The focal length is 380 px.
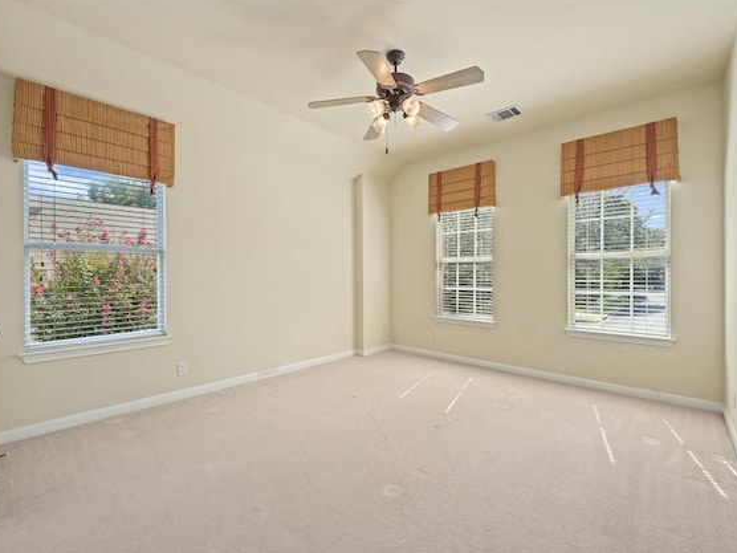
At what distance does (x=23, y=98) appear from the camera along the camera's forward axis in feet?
8.94

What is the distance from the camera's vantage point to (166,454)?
2578 mm

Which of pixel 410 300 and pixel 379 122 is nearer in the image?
pixel 379 122

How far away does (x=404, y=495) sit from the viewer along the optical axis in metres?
2.12

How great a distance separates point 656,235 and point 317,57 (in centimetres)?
354

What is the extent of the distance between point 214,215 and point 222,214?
3.6 inches

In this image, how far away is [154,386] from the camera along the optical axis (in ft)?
11.4

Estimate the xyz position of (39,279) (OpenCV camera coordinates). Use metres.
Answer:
(-2.58, 0.02, 2.89)

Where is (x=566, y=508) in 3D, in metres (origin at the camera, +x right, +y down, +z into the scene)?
(1.05, 1.23, 2.00)

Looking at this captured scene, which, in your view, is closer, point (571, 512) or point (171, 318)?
point (571, 512)

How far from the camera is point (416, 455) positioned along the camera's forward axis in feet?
8.42

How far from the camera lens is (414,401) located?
11.9 feet

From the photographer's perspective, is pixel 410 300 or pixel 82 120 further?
pixel 410 300

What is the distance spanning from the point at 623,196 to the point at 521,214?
103cm

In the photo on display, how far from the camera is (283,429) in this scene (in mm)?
3003

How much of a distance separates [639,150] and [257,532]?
444 centimetres

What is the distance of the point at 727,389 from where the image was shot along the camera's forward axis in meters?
3.19

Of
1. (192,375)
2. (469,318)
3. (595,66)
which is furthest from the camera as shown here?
(469,318)

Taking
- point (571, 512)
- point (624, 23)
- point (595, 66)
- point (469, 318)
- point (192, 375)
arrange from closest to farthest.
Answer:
point (571, 512)
point (624, 23)
point (595, 66)
point (192, 375)
point (469, 318)

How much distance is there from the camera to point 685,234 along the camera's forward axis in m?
3.53

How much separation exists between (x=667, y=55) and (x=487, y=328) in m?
3.18

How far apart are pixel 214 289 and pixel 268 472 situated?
7.15 feet

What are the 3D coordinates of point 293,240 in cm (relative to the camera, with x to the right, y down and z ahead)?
(-95, -45, 472)
